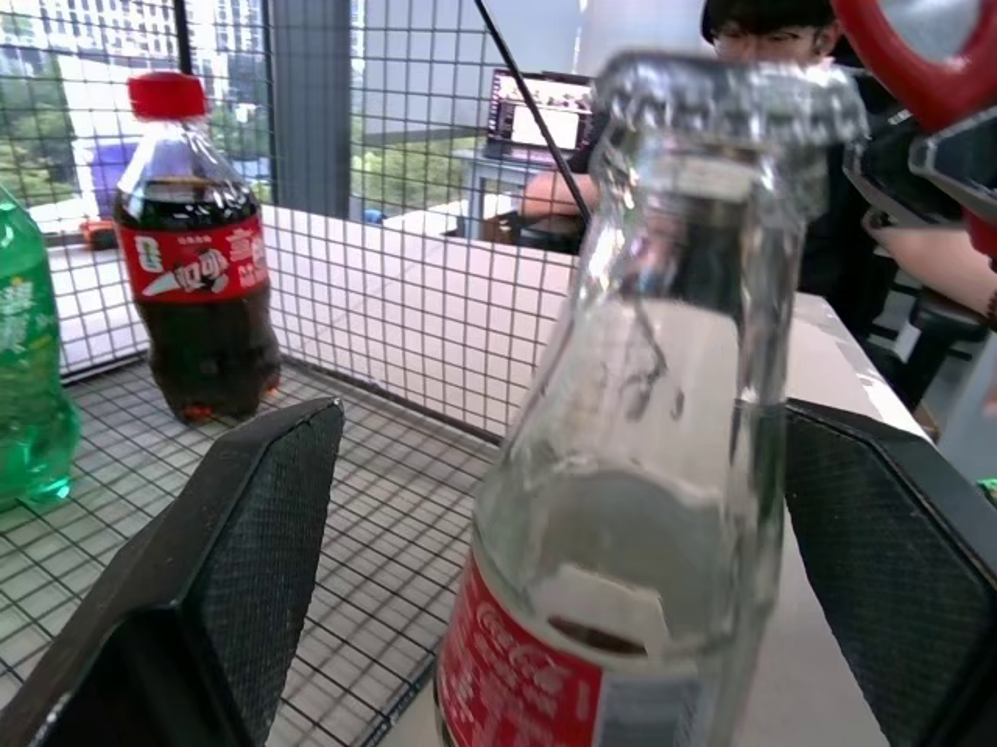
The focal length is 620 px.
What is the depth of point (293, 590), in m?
0.074
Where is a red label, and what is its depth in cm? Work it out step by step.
Pixel: (206, 265)
Edge pixels: (190, 232), (195, 302)
Size in the image = √((195 - 190)² + (302 - 232)²) = 70 px
Physical size ≈ 3.1 cm
Depth = focal length × physical size / size in the image = 620 × 3.1 / 70 = 27.5 cm
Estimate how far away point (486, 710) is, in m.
0.096
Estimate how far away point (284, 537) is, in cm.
7.2
